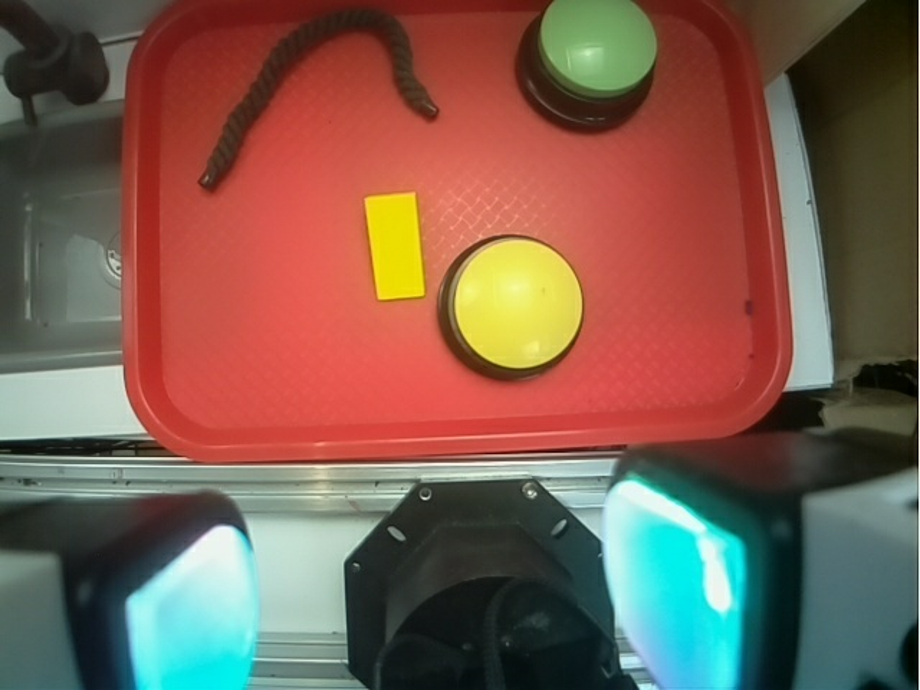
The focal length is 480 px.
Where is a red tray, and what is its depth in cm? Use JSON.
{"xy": [187, 360], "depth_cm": 28.6}
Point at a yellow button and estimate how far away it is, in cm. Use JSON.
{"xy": [512, 305], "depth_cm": 26.3}
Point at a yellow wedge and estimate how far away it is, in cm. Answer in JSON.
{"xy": [394, 246], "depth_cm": 28.2}
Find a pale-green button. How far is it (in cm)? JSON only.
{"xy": [588, 61], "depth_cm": 26.4}
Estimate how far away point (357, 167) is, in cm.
29.4
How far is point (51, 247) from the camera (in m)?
0.289
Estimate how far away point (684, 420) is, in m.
0.285
